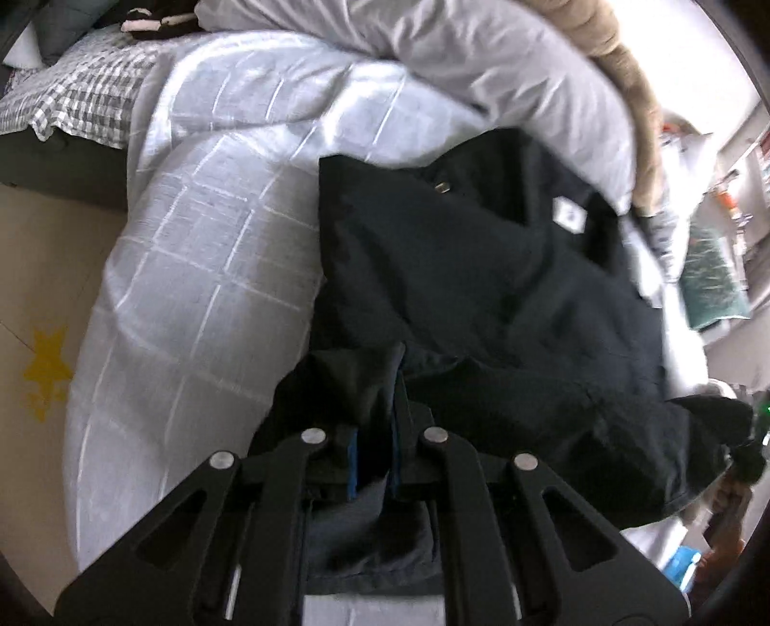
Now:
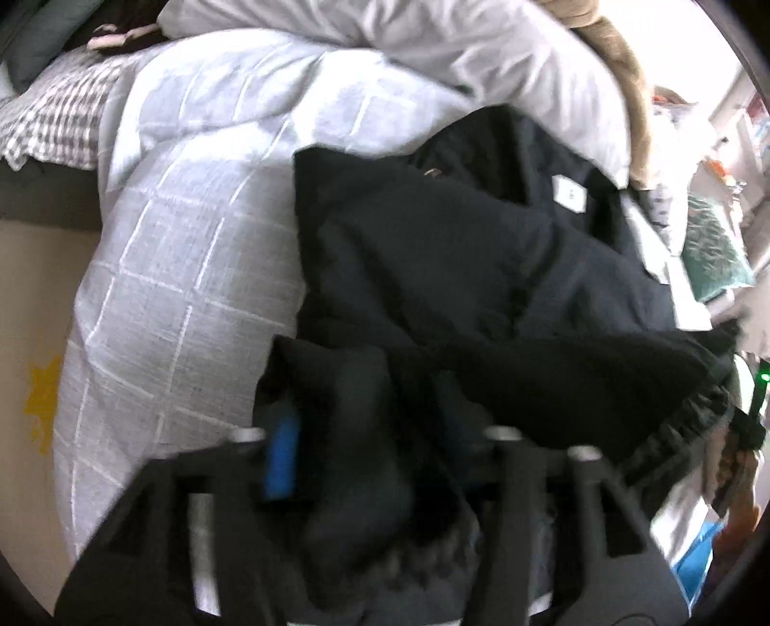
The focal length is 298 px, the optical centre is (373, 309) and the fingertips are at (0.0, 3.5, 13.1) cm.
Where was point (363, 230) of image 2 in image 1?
[377, 234]
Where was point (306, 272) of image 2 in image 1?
[324, 266]
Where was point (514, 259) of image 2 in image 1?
[508, 272]
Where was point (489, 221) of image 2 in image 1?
[488, 236]
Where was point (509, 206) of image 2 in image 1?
[507, 224]
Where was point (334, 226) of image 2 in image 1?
[352, 228]
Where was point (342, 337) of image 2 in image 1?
[352, 324]
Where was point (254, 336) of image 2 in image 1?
[273, 316]
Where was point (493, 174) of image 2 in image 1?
[497, 192]
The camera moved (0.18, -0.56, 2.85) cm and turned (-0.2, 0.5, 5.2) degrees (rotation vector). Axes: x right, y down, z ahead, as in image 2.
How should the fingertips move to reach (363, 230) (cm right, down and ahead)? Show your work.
In image 1: (377, 234)
Lens distortion: small
With the camera's turn undone = (377, 234) rotated by (0.2, -0.5, -5.2) degrees = (368, 233)
Disparity in x = 368 - 363 = 5 px, too small to triangulate
Depth by eye ≈ 17.9 cm
Right of the camera ≈ -0.6 cm
Down from the camera ≈ -4.9 cm
From the fingertips = (right, down, depth) - fingertips = (-0.6, -4.9, 17.9) - (0.0, 3.5, 13.1) = (-0.6, -8.4, 4.8) cm
Between the fingers? no
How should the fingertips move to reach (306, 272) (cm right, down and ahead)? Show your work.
In image 1: (324, 266)
Lens distortion: too large to triangulate
Depth by eye ≈ 17.6 cm
Right of the camera = (x - centre x) · depth / focal length = (306 - 373) · 17.6 / 298 = -4.0 cm
Down from the camera = (y - centre y) · depth / focal length = (272 - 309) · 17.6 / 298 = -2.2 cm
From the fingertips = (right, down, depth) - fingertips = (-4.0, -2.2, 17.6) - (0.0, 3.5, 13.1) = (-4.0, -5.7, 4.5) cm
Between the fingers? no
